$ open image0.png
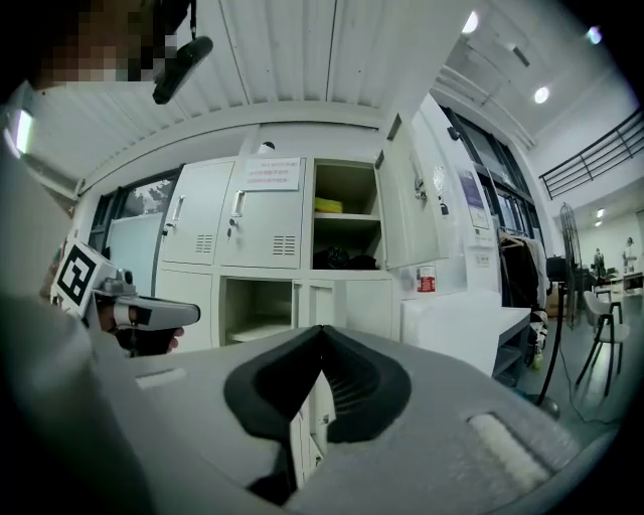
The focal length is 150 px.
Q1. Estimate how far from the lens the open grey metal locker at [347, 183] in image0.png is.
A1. 66.3 centimetres

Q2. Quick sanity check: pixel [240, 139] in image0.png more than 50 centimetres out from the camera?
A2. Yes

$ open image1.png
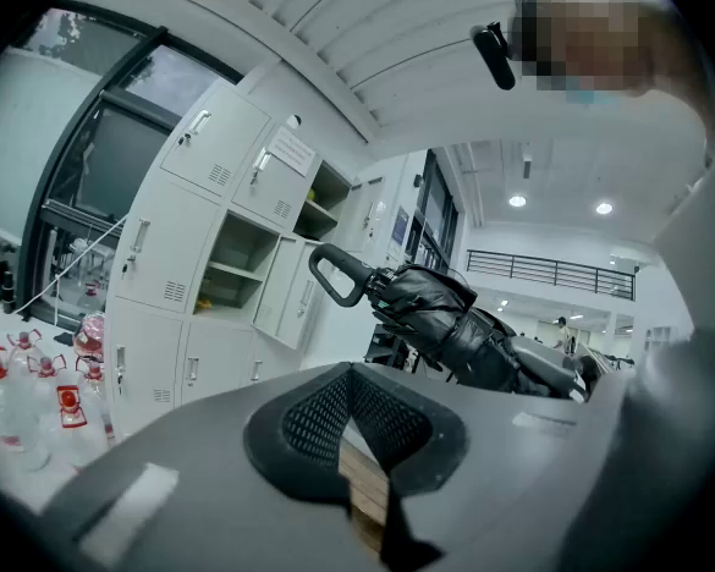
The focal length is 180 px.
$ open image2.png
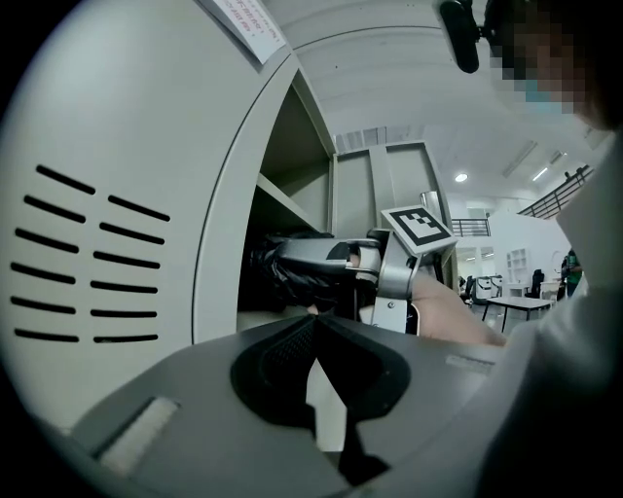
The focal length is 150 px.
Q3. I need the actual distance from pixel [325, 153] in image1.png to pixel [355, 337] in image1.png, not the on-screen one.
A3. 143.6 centimetres

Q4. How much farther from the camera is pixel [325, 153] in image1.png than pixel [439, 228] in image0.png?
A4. 104.1 centimetres

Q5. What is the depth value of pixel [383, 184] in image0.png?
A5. 48.6 centimetres

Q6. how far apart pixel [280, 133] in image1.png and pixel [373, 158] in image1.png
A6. 135.7 centimetres

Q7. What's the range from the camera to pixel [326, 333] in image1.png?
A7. 100.0 centimetres

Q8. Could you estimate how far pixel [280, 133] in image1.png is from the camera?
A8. 61.3 centimetres

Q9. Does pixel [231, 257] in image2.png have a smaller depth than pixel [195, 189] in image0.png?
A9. Yes

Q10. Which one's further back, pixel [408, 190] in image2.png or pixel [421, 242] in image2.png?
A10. Pixel [408, 190] in image2.png

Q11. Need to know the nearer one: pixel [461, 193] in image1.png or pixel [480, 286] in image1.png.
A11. Pixel [461, 193] in image1.png

